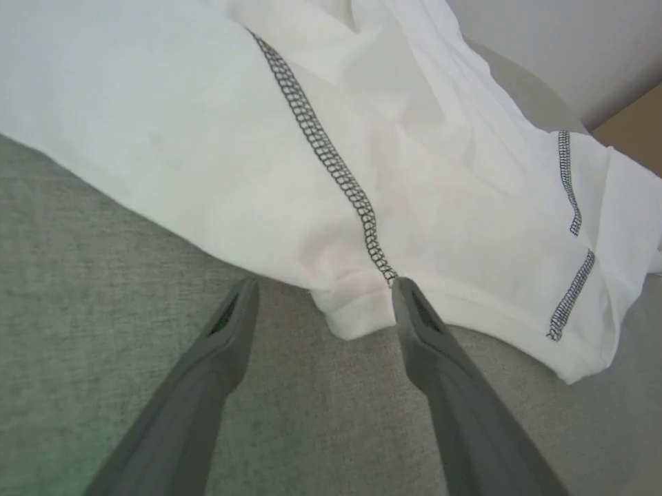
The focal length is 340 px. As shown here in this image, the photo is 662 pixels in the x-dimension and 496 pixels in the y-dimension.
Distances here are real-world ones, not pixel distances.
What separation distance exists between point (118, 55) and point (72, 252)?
6.9 cm

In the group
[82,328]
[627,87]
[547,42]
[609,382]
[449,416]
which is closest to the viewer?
[449,416]

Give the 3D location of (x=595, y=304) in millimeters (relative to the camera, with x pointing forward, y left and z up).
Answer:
(198, -163, -34)

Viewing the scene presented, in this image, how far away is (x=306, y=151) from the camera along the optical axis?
12.8 cm

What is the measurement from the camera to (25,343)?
0.272 ft

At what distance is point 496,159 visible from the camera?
219mm

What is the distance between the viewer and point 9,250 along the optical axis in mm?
89

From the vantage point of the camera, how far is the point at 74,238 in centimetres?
9.8

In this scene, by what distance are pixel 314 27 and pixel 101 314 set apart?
0.153m

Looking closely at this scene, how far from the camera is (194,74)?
120 mm

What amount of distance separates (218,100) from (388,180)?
7.5cm

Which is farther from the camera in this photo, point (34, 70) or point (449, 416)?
point (34, 70)

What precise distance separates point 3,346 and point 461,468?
108 mm

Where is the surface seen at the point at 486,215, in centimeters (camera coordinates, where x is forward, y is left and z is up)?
(17.5, -8.1, 1.7)

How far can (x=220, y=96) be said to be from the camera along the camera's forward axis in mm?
121

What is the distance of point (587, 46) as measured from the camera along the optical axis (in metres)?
0.664

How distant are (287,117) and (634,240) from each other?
0.821ft

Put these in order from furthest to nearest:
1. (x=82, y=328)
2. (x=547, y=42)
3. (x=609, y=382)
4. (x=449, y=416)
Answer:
(x=547, y=42), (x=609, y=382), (x=82, y=328), (x=449, y=416)

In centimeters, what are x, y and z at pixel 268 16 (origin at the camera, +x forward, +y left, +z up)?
(15.8, 2.9, 10.7)

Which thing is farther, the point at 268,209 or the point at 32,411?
the point at 268,209

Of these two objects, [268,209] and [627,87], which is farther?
[627,87]

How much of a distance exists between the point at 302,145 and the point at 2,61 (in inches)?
3.90

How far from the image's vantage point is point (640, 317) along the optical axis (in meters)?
0.270
